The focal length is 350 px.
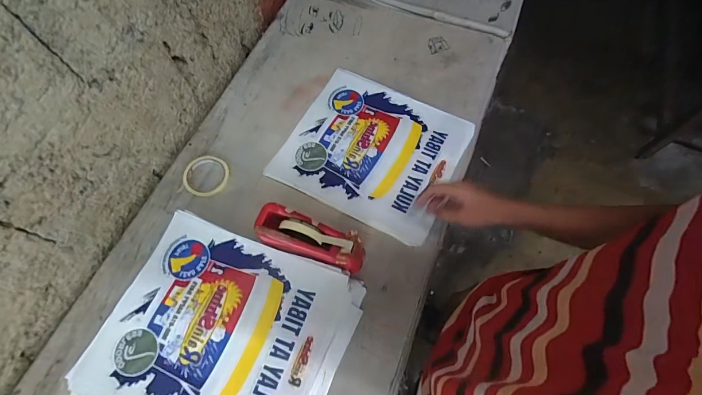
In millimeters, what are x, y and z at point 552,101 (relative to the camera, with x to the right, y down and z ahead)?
(976, -468, 1658)

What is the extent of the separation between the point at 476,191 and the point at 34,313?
81.5cm

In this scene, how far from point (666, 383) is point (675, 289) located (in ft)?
0.250

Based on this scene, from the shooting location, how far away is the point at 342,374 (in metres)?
0.626

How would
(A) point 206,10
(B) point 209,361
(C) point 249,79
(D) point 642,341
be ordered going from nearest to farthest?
(D) point 642,341
(B) point 209,361
(A) point 206,10
(C) point 249,79

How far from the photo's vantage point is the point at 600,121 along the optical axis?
1.588 meters

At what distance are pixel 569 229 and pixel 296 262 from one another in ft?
1.502

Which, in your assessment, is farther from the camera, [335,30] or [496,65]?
[335,30]

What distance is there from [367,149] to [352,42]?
0.326m

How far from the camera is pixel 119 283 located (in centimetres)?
70.7

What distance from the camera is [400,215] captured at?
2.383 feet

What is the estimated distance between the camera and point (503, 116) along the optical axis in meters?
1.641

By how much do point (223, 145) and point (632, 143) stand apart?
173.9 cm

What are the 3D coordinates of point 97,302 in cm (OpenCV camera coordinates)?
(-48.4, 20.0, 70.0)

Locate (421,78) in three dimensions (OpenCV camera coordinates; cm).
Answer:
(17.4, -29.6, 86.0)

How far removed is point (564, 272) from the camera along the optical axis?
0.416m

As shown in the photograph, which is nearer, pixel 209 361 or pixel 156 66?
pixel 209 361

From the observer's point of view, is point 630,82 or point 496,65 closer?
point 496,65

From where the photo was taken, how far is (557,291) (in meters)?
0.389

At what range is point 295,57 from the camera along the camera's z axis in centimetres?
92.3

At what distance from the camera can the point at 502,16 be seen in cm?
90.9

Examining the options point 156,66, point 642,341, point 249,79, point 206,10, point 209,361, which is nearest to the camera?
point 642,341

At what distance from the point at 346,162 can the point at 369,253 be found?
210mm
